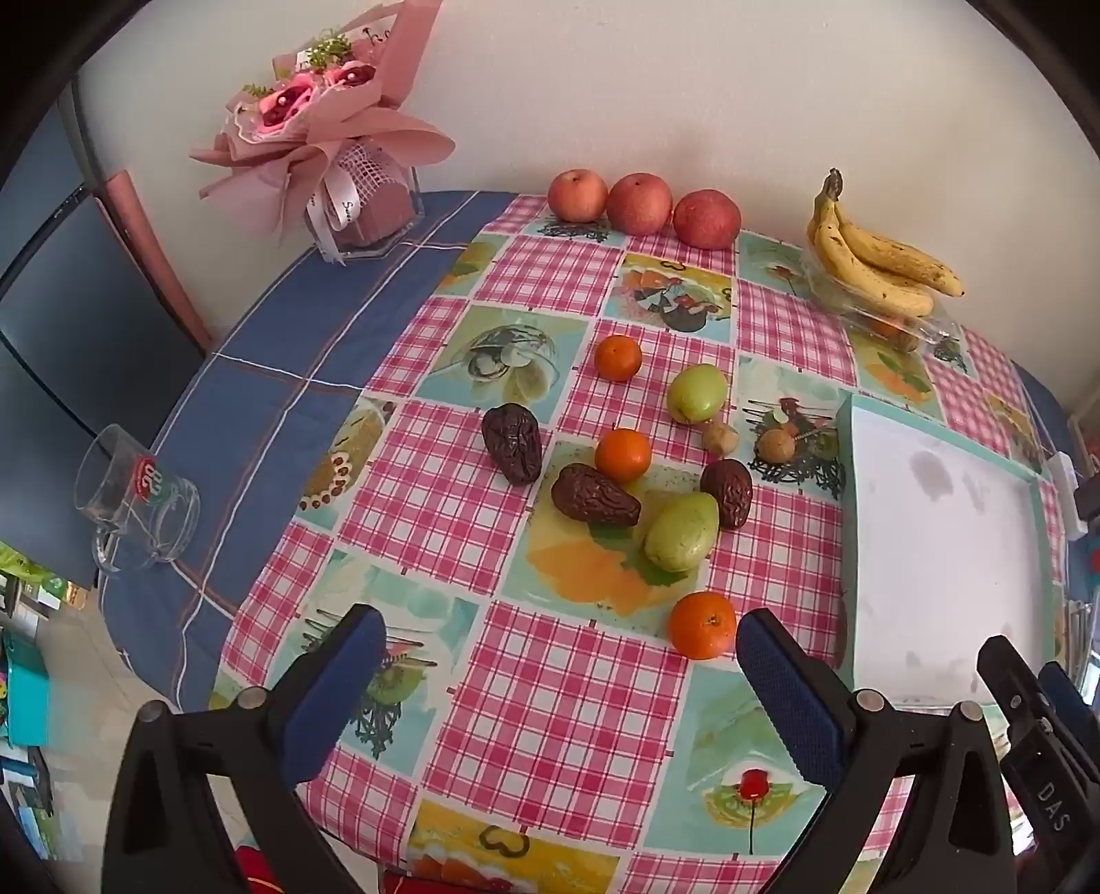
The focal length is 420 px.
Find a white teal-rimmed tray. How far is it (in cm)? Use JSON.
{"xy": [911, 494], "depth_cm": 25.6}
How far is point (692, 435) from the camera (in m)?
0.293
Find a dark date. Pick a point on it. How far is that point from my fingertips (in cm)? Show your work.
Where the fingertips would meet: pixel (556, 594), depth ≈ 13.1 cm
Dark date: pixel (509, 430), depth ≈ 26.5 cm
Forward = object depth - fingertip depth = 26.5 - 13.1 = 13.4 cm
Right of the fingertips ≈ -3.0 cm
Down from the fingertips ≈ -6.9 cm
Total distance = √(forward² + right² + down²) = √(13.4² + (-3.0)² + (-6.9)²) = 15.4 cm
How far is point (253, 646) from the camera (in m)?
0.221
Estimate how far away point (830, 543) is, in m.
0.249
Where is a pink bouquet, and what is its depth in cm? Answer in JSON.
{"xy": [315, 169], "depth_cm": 26.6}
